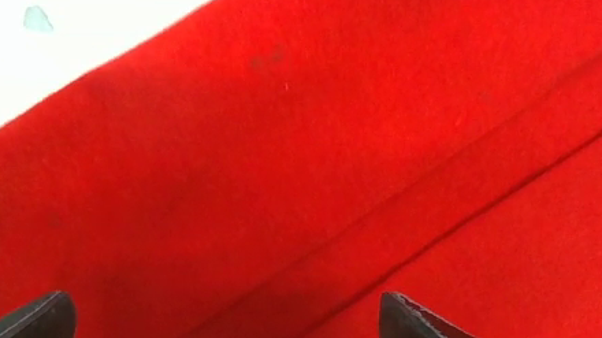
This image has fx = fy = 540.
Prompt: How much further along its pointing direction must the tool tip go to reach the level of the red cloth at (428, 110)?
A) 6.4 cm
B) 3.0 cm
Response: A)

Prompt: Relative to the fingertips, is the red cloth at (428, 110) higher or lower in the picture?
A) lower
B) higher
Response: B)

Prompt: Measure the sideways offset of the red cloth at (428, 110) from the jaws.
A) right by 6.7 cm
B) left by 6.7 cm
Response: A)

